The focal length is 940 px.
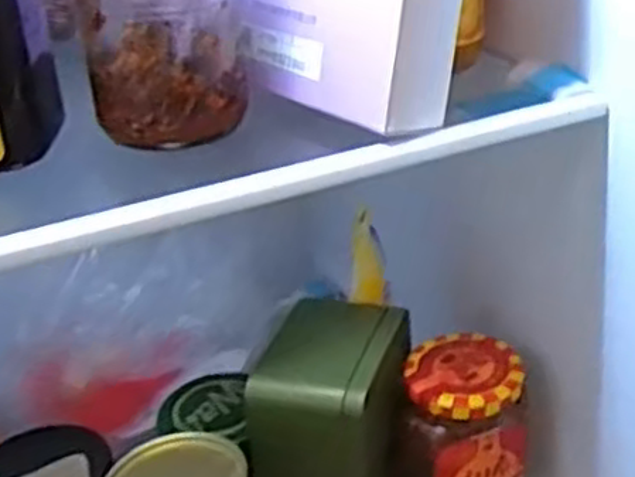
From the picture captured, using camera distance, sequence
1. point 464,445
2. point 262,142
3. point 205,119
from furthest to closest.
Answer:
1. point 262,142
2. point 464,445
3. point 205,119

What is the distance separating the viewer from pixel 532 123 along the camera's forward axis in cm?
40.7

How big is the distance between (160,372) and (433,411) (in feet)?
0.77

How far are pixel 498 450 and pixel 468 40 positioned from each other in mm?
221

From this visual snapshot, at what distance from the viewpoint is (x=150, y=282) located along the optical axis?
2.078 feet

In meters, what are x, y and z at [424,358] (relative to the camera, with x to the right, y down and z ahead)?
(0.060, 0.066, 0.522)

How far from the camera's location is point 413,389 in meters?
0.50

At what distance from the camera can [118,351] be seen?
63.1 centimetres

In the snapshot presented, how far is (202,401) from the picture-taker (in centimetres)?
53.0

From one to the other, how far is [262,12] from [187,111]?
6.5 cm

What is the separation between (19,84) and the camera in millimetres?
386

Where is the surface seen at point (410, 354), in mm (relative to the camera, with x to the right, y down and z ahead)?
(52, 63, 523)

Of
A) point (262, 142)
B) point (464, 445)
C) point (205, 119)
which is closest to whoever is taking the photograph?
point (205, 119)

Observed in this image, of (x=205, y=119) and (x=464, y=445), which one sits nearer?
(x=205, y=119)

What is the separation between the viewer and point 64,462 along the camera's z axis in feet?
1.40

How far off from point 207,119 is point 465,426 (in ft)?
0.71

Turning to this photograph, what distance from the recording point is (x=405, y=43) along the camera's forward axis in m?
0.37

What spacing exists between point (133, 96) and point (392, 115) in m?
0.10

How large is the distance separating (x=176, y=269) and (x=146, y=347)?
0.05 metres

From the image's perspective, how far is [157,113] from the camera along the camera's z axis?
388 millimetres

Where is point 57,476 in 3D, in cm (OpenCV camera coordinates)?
(-11.0, 10.1, 42.8)

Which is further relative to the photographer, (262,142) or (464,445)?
(262,142)
